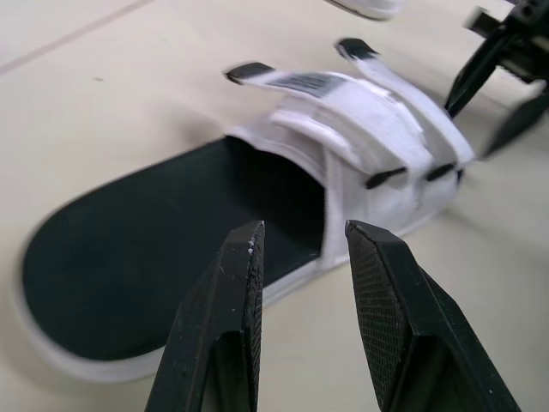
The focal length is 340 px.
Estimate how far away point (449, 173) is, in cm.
17.9
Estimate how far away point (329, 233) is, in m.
0.15
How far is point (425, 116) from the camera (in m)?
0.16
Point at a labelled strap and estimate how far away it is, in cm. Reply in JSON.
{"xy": [449, 146], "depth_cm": 16.7}
